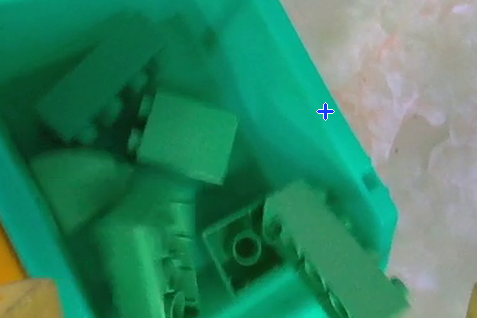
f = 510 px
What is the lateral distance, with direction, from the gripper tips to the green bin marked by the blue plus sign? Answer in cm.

2.3 right

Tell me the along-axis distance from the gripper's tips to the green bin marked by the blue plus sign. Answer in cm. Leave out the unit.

10.2

